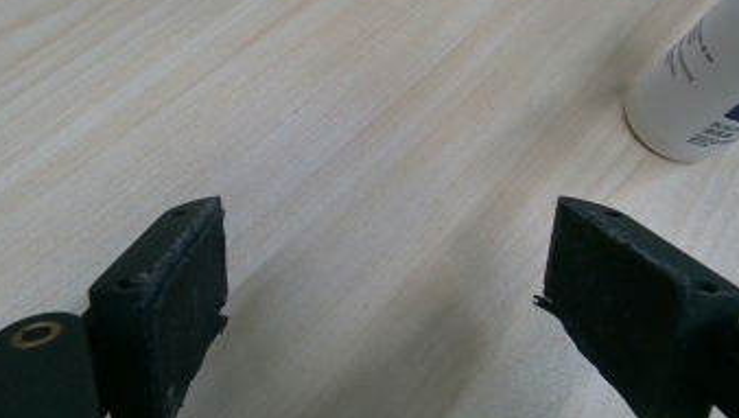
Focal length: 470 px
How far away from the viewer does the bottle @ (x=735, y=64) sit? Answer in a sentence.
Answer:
From where the picture was taken, the bottle @ (x=735, y=64) is about 4.5 in away.
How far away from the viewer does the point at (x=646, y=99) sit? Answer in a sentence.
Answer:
From where the picture was taken, the point at (x=646, y=99) is about 5.5 in away.
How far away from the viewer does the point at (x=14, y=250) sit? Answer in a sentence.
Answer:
From where the picture was taken, the point at (x=14, y=250) is about 4.3 in away.
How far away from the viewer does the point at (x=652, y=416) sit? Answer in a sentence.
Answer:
From where the picture was taken, the point at (x=652, y=416) is about 2.9 in away.
